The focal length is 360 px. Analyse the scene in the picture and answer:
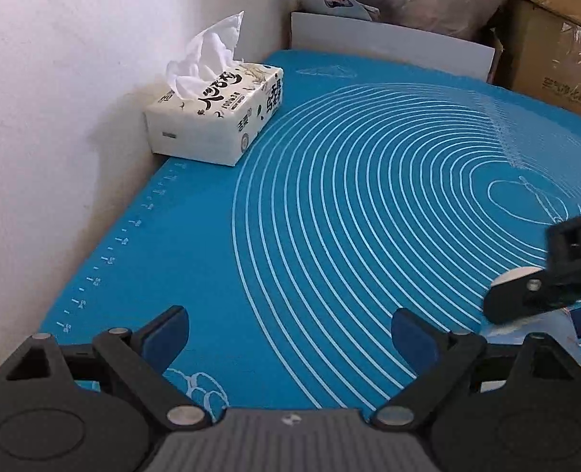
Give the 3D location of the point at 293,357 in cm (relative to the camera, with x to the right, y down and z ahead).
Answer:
(0.1, 6.5, 18.4)

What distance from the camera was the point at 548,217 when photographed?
0.270 metres

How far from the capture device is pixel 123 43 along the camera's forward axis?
0.230 meters

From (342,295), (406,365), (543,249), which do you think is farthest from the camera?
(543,249)

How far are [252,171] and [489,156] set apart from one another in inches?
9.95

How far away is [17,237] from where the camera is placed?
0.178m

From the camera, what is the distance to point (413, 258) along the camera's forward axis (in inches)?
9.23

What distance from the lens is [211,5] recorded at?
0.333m

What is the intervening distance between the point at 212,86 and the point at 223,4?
158 mm

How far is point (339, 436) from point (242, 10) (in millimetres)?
492

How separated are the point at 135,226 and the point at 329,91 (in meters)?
0.302

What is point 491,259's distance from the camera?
0.234 m

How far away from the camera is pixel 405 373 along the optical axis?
0.176 metres

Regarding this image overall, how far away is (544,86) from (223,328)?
2.304 feet

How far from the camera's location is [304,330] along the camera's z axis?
19.6 cm

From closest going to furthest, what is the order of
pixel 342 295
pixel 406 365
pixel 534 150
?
pixel 406 365, pixel 342 295, pixel 534 150

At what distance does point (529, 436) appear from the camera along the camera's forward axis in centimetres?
4.6

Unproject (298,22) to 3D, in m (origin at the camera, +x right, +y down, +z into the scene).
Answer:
(0.013, -0.380, 0.556)

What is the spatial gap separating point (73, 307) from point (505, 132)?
48.9cm

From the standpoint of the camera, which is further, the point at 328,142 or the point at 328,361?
the point at 328,142

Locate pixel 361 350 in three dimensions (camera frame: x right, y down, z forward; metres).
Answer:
(0.039, 0.063, 0.186)

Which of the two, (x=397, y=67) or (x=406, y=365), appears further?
(x=397, y=67)

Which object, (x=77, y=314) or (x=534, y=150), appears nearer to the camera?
(x=77, y=314)
